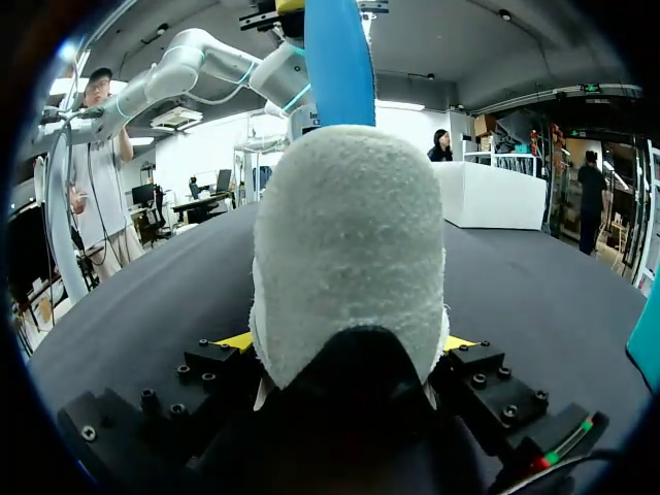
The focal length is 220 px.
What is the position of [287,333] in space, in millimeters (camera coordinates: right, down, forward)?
(-18, 24, 61)

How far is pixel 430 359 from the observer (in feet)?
0.215

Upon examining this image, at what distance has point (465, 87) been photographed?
3.143 metres

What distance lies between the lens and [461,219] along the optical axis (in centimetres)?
40.8

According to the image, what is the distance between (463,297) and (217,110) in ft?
19.105

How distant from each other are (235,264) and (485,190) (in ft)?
1.591

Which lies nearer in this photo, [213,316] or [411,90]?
[213,316]

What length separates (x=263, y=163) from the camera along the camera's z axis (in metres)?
3.684

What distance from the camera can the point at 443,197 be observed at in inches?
18.76

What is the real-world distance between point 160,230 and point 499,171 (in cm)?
507.6

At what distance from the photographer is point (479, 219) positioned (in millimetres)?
407

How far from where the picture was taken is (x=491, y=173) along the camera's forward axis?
0.366m

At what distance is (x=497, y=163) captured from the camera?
2885 mm

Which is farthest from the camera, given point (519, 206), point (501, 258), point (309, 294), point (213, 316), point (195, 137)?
point (195, 137)

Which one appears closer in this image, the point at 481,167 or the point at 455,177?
the point at 481,167

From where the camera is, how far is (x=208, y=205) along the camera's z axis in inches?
67.86

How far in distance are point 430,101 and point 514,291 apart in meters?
5.218

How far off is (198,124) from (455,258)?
5985mm

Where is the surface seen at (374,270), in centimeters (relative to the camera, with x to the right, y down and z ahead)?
(0.8, 0.5, 5.8)

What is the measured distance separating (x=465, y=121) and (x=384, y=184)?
5.604 metres

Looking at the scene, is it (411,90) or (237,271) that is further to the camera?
(411,90)

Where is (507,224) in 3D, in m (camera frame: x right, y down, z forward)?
(0.390, -0.071, 0.411)

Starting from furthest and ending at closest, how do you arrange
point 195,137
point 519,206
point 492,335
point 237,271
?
point 195,137 > point 519,206 > point 237,271 > point 492,335
